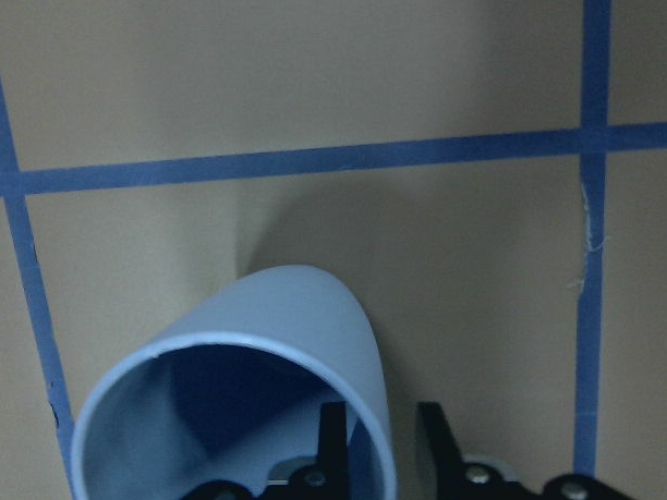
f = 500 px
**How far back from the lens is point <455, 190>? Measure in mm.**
209mm

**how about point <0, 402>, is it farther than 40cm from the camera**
Nope

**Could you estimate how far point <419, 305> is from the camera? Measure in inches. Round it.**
9in

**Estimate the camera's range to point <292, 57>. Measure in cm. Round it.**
21cm

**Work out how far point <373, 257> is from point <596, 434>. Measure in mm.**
131mm

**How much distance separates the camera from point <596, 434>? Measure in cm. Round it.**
23cm

